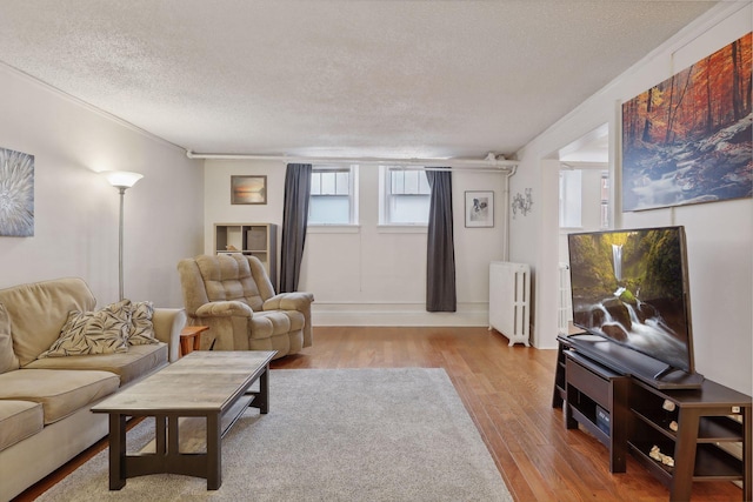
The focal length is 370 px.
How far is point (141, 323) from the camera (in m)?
2.807
